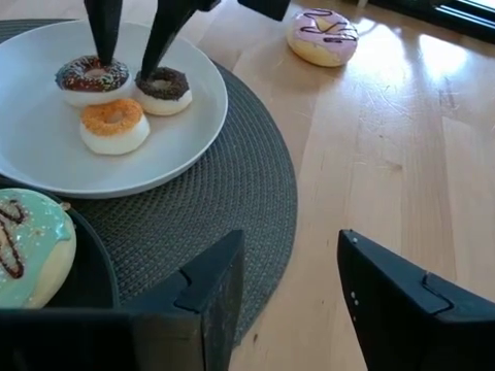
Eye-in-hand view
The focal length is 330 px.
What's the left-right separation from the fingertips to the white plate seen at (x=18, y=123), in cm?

left by 19.7

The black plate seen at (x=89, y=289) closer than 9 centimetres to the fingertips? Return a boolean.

False

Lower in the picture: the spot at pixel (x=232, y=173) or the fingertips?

The fingertips

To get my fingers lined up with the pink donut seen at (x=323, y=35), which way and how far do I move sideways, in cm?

right by 5.9

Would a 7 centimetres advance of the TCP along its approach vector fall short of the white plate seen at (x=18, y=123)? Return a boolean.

True

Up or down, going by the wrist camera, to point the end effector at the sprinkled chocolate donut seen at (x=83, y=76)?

up

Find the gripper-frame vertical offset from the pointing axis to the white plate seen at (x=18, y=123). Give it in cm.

up by 1.6

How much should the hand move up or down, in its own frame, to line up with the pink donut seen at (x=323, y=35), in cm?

up by 9.0

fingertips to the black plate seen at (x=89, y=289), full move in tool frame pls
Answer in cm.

left by 10.7; down by 6.2; forward by 6.0

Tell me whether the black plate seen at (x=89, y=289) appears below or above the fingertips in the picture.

Below

